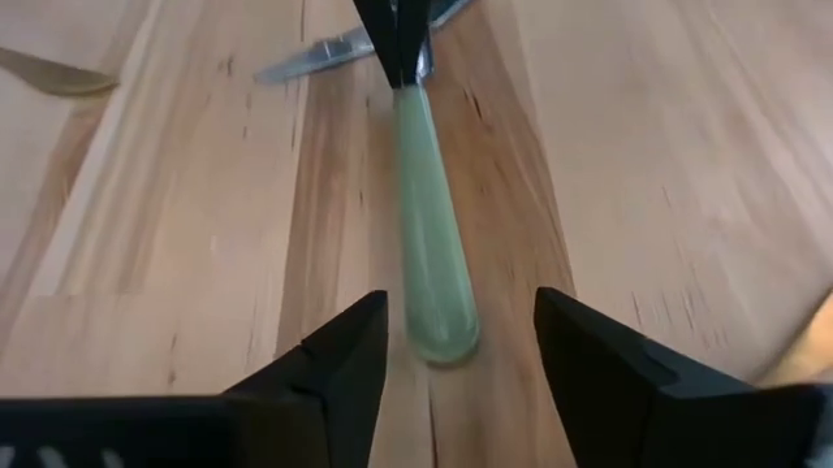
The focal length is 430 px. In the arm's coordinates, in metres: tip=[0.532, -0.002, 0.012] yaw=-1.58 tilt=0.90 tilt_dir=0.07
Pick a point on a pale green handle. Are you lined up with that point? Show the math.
Pale green handle: pixel (440, 312)
Where the gripper would land if it went straight down: (466, 323)
Gap right in the picture ≈ -0.007 m
Gap up in the picture ≈ 0.003 m
Picture right, in the arm's axes = (cos(yaw), sin(yaw)) = (cos(-1.58), sin(-1.58)) = (-0.009, -1.000)
Picture up, in the arm's axes = (-sin(yaw), cos(yaw)) = (1.000, -0.009)
Move = gap right · picture right + gap up · picture up = -0.007 · (-0.009, -1.000) + 0.003 · (1.000, -0.009) = (0.003, 0.007) m
Goal = tip + move = (0.532, -0.002) + (0.003, 0.007) = (0.535, 0.005) m
Length of the move = √(0.003² + 0.007²) = 0.008 m
Lined up (within 0.02 m)? 0.008 < 0.02, so yes
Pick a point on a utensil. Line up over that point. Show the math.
Utensil: pixel (56, 78)
Where the gripper would land if it went straight down: (466, 323)
Gap right in the picture ≈ -0.180 m
Gap up in the picture ≈ 0.119 m
Picture right, in the arm's axes = (cos(yaw), sin(yaw)) = (cos(-1.58), sin(-1.58)) = (-0.009, -1.000)
Picture up, in the arm's axes = (-sin(yaw), cos(yaw)) = (1.000, -0.009)
Move = gap right · picture right + gap up · picture up = -0.180 · (-0.009, -1.000) + 0.119 · (1.000, -0.009) = (0.121, 0.179) m
Goal = tip + move = (0.532, -0.002) + (0.121, 0.179) = (0.653, 0.177) m
Length of the move = √(0.121² + 0.179²) = 0.216 m
Already lined up (within 0.02 m)? 0.216 ≥ 0.02, so no
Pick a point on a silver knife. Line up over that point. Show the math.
Silver knife: pixel (340, 50)
Where the gripper would land if it went straight down: (466, 323)
Gap right in the picture ≈ -0.048 m
Gap up in the picture ≈ 0.122 m
Picture right, in the arm's axes = (cos(yaw), sin(yaw)) = (cos(-1.58), sin(-1.58)) = (-0.009, -1.000)
Picture up, in the arm's axes = (-sin(yaw), cos(yaw)) = (1.000, -0.009)
Move = gap right · picture right + gap up · picture up = -0.048 · (-0.009, -1.000) + 0.122 · (1.000, -0.009) = (0.122, 0.047) m
Goal = tip + move = (0.532, -0.002) + (0.122, 0.047) = (0.654, 0.045) m
Length of the move = √(0.122² + 0.047²) = 0.131 m
Already lined up (within 0.02 m)? 0.131 ≥ 0.02, so no
